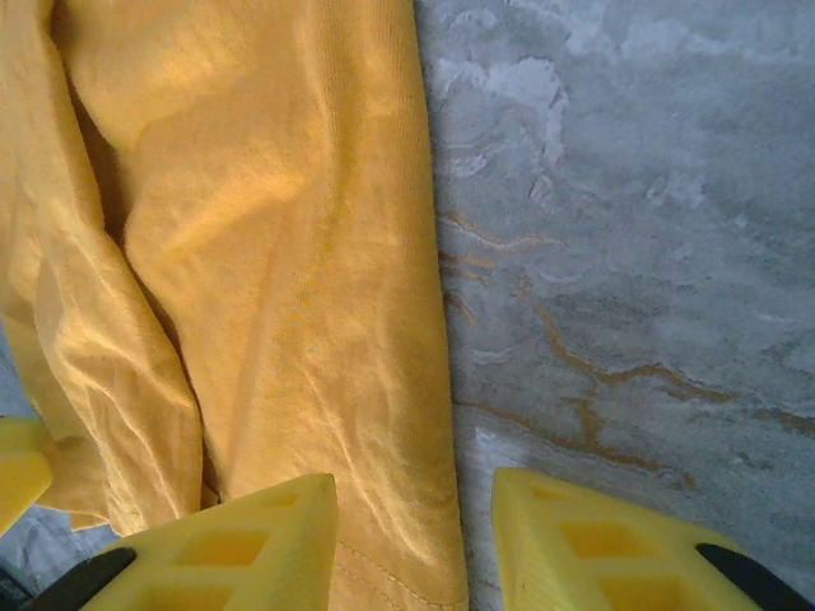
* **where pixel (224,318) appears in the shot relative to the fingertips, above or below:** above
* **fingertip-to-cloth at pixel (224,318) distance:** 0.078 metres
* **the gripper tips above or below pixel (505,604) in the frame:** above
